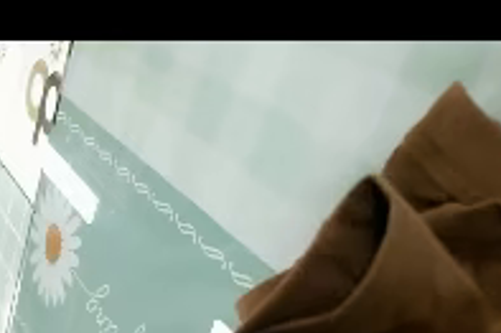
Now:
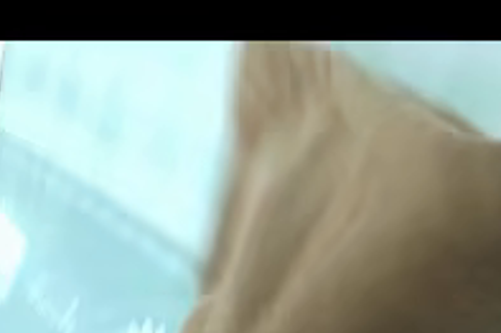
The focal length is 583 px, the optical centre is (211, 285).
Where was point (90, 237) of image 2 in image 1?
[162, 254]
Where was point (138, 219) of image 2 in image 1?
[229, 247]
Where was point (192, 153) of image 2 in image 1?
[321, 169]
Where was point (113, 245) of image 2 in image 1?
[190, 272]
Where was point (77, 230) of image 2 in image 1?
[147, 240]
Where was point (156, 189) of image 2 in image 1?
[259, 211]
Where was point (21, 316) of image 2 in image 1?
[73, 327]
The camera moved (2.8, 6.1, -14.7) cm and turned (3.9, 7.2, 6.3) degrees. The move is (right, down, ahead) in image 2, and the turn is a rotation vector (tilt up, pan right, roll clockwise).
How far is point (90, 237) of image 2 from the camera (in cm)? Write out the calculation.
Match in image 1: (162, 254)
Lens distortion: small
Without the rotation = (162, 254) rotated by (-3.9, -7.2, -6.3) degrees = (86, 303)
Disparity in y = 303 - 237 = 66 px
Pixels from centre = 303 - 285 = 18 px
Depth = (focal length * move down - pixels from centre * move ahead) / disparity = (583 * 6.1 - 18 * (-14.7)) / 66 = (3556.3 - (-264.6)) / 66 = 3820.9 / 66 = 57.9 cm
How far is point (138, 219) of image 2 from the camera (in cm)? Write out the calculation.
Match in image 1: (229, 247)
Lens distortion: small
Without the rotation = (229, 247) rotated by (-3.9, -7.2, -6.3) degrees = (154, 289)
Disparity in y = 289 - 219 = 70 px
Pixels from centre = 289 - 285 = 4 px
Depth = (focal length * move down - pixels from centre * move ahead) / disparity = (583 * 6.1 - 4 * (-14.7)) / 70 = (3556.3 - (-58.8)) / 70 = 3615.1 / 70 = 51.6 cm
